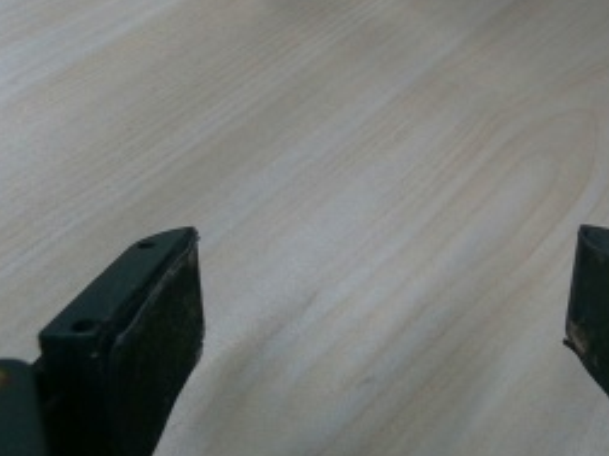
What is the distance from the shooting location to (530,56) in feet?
0.555

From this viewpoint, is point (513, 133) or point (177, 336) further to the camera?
point (513, 133)

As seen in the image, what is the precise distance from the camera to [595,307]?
0.088 metres

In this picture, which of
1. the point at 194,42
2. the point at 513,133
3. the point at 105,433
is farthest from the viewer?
the point at 194,42

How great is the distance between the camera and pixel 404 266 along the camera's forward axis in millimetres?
133

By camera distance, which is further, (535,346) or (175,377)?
(535,346)

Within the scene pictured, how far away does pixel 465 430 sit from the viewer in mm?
113

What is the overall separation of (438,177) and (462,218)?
0.014 m

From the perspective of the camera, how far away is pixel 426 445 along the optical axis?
11.2cm

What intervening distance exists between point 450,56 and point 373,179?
0.057 meters

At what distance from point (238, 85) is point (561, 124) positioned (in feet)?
0.331

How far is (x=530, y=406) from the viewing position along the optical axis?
11.5 centimetres

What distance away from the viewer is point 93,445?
0.066m

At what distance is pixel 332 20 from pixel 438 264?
96mm

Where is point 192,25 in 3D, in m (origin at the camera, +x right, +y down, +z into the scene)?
(-0.037, -0.068, 0.178)

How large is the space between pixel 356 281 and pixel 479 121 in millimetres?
66

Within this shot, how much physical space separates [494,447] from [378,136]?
3.47 inches

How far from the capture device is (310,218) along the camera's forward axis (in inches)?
5.53

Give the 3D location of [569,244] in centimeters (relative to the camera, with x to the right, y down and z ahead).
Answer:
(7.1, 0.5, 13.5)

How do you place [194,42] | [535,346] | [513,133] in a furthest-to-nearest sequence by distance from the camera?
1. [194,42]
2. [513,133]
3. [535,346]

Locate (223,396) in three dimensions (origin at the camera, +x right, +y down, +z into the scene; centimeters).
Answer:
(-1.8, 3.8, 11.9)

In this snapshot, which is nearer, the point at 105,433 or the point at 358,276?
the point at 105,433

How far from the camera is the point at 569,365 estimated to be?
0.392 ft
